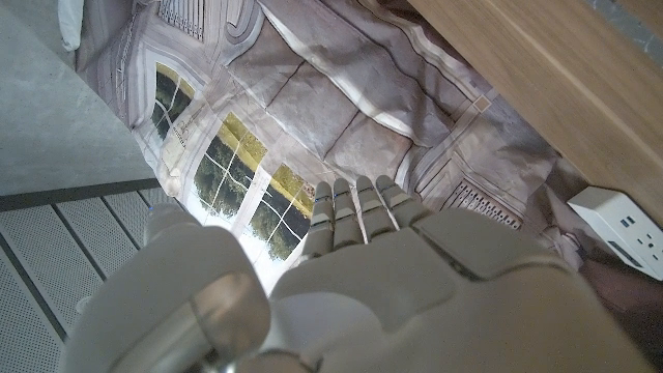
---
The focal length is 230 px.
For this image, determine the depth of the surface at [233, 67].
62.0 centimetres

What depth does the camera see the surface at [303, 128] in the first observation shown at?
55.1 centimetres

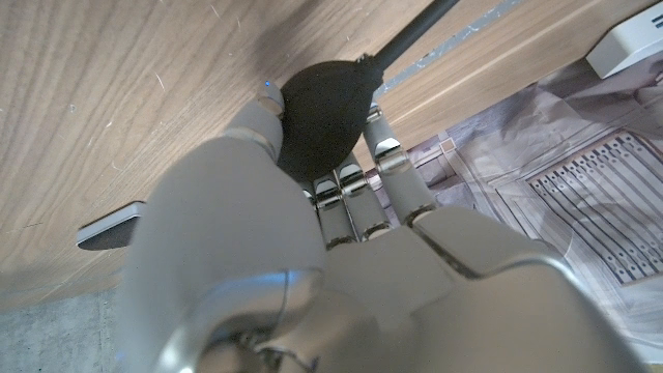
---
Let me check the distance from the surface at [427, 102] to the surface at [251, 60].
26.6 centimetres

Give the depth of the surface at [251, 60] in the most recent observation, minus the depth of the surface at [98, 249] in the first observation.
-99.9 centimetres

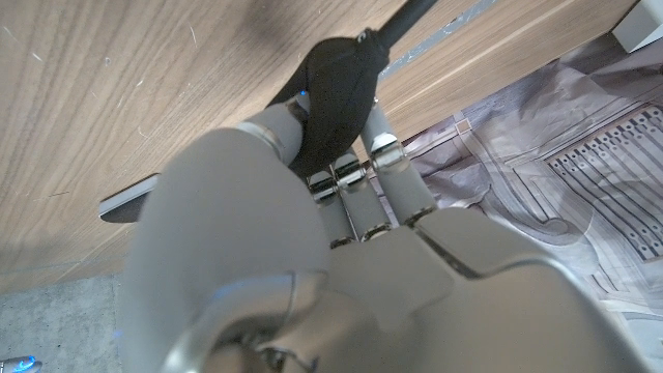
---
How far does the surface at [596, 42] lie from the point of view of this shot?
39.7 centimetres

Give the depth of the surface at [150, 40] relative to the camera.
16.5 centimetres

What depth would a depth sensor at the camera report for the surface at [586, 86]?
37.2 centimetres

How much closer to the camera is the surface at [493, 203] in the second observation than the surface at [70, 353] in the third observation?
21.3 centimetres

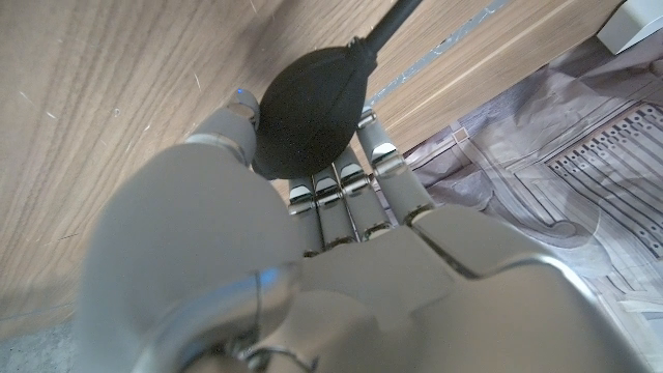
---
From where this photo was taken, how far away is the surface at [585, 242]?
35.2 centimetres

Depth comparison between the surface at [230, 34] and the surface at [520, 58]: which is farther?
the surface at [520, 58]

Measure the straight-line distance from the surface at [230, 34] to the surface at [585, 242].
52.7 centimetres

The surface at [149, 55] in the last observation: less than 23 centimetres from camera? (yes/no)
yes

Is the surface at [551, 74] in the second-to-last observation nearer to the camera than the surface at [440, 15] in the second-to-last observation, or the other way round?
the surface at [440, 15] in the second-to-last observation

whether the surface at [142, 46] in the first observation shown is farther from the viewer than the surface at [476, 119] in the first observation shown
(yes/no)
yes

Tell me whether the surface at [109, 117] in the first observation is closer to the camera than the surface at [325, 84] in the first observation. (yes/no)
no

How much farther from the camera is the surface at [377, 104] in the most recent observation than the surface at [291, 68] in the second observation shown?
10.6 centimetres

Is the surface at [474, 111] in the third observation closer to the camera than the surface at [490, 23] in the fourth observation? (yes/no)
no

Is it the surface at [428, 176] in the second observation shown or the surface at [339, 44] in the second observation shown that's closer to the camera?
the surface at [339, 44] in the second observation shown

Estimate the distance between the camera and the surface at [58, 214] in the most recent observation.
25.0 centimetres

